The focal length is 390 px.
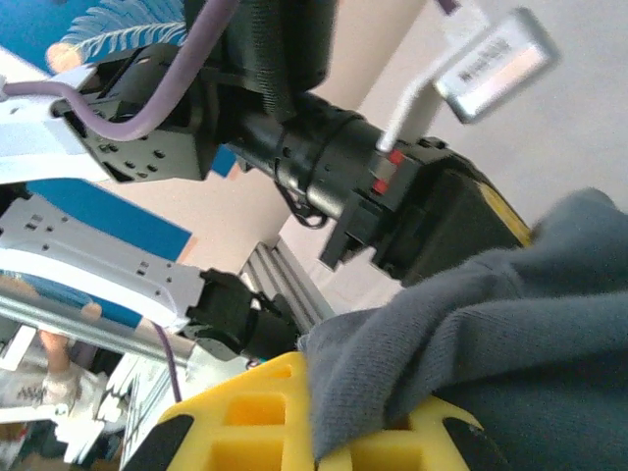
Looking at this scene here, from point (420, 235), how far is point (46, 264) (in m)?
0.34

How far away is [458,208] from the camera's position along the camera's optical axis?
0.558 feet

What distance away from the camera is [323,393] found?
64mm

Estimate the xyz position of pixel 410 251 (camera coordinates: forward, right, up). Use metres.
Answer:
(0.189, 0.048, -0.008)

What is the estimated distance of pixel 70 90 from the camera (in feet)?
0.70

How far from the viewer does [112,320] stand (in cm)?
70.8

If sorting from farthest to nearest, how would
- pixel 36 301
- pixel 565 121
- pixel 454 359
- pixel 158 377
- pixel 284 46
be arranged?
pixel 158 377 → pixel 36 301 → pixel 565 121 → pixel 284 46 → pixel 454 359

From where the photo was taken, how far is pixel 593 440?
0.07 m

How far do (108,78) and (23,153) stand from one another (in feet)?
0.25

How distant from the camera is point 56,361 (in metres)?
1.12

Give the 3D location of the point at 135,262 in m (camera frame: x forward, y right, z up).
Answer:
(0.393, -0.180, -0.028)

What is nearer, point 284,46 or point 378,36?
point 284,46

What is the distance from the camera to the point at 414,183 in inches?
6.41

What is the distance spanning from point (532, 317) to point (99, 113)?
21.9cm

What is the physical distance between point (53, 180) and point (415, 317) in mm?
712

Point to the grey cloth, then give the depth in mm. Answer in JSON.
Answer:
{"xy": [510, 324], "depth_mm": 71}

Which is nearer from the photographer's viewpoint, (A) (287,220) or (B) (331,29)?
(B) (331,29)

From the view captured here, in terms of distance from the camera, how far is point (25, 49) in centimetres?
57.4
